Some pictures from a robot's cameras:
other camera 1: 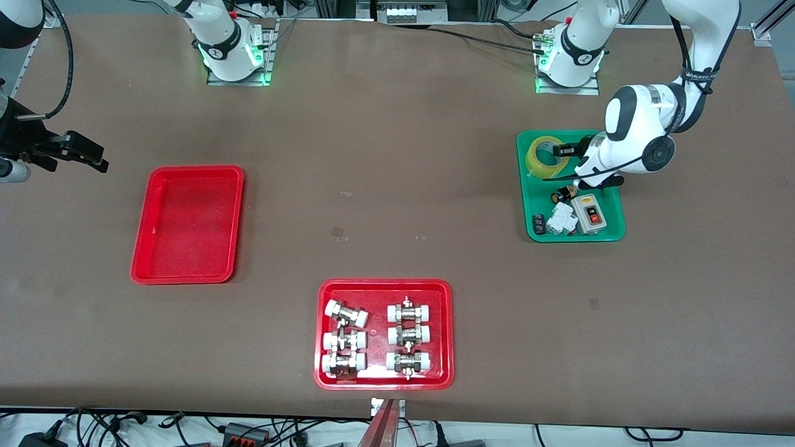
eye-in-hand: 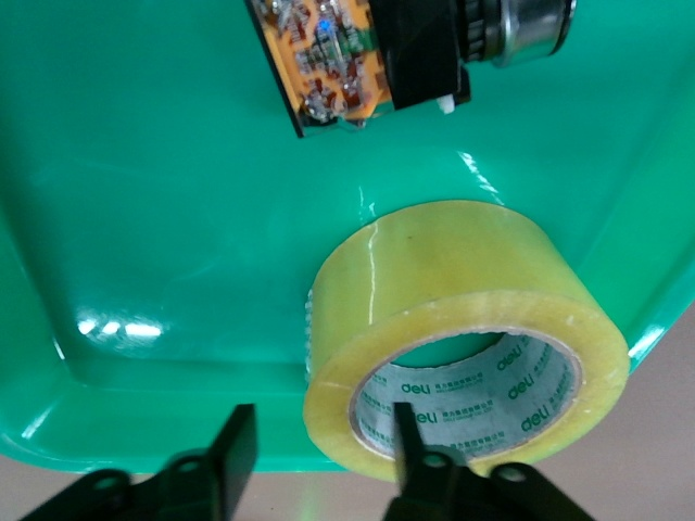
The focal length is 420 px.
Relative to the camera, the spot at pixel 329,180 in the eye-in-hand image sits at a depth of 5.5 inches.
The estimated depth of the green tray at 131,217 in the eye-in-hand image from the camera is 5.6 inches.
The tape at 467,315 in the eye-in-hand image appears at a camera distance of 4.7 inches.
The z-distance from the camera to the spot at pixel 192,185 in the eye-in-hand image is 5.4 inches.
